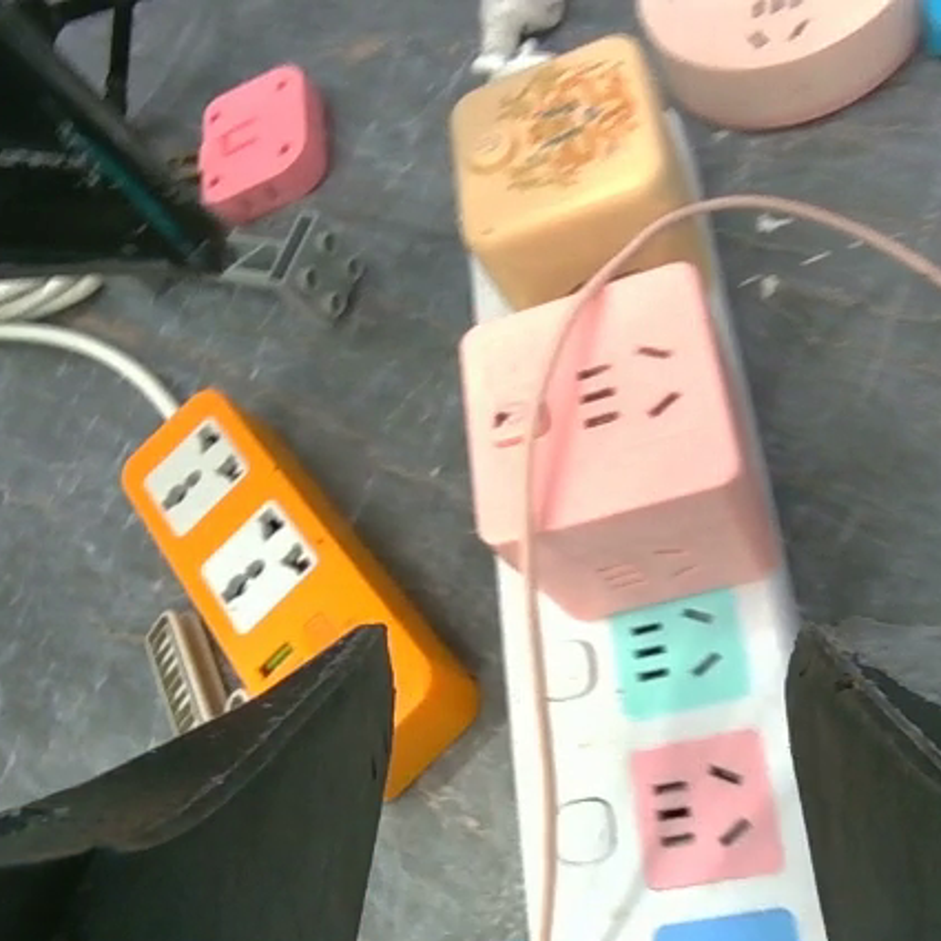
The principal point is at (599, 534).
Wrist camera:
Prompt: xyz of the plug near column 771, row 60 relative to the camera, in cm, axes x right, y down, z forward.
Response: (5.6, -15.5, 31.1)

